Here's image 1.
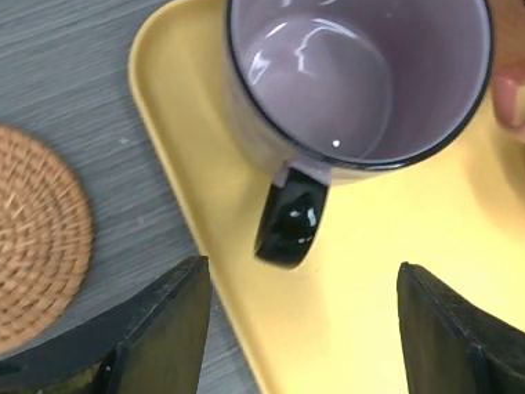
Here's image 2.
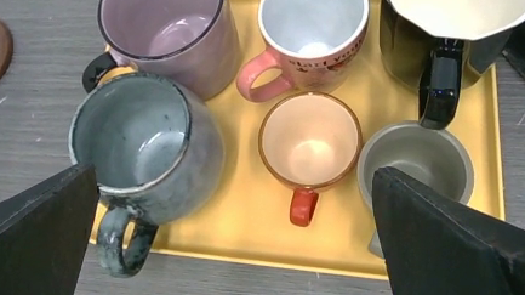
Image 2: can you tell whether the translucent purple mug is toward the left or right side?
left
